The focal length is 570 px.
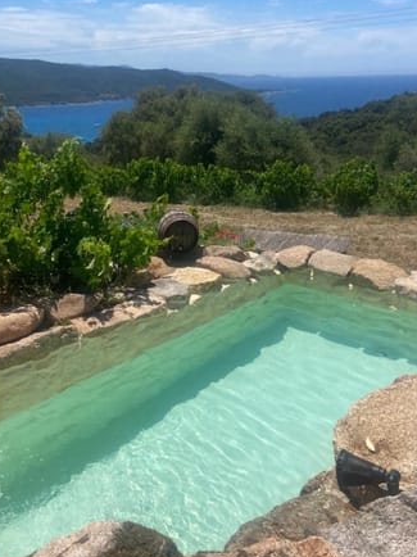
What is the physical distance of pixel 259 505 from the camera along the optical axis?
4264mm

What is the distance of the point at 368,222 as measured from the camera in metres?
12.0

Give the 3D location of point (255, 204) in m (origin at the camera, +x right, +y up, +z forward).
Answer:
(1.18, 1.86, 14.20)

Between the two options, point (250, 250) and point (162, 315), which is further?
point (250, 250)

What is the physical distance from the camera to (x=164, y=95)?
138 feet

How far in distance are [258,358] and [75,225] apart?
277cm

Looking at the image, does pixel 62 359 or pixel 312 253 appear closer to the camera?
pixel 62 359

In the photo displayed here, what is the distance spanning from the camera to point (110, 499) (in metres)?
4.17

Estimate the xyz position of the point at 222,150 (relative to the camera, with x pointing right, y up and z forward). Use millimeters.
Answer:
(621, 5646, 24771)

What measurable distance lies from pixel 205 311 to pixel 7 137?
2247cm

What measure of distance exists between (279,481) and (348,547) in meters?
1.65

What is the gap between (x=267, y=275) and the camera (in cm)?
864

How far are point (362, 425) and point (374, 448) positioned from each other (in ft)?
0.77

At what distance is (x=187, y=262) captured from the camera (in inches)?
339

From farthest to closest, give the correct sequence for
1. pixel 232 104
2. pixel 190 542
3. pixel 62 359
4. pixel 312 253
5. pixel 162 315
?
1. pixel 232 104
2. pixel 312 253
3. pixel 162 315
4. pixel 62 359
5. pixel 190 542

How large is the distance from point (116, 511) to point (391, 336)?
425 centimetres

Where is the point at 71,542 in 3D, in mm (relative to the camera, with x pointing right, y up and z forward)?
(-607, -1156, 2560)

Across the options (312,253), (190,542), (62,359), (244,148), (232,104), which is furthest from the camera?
(232,104)

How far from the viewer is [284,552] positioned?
2852mm

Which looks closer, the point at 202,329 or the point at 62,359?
the point at 62,359

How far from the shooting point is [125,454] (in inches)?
186

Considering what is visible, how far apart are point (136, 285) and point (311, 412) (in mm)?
3052

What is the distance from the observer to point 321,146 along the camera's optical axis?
49873mm
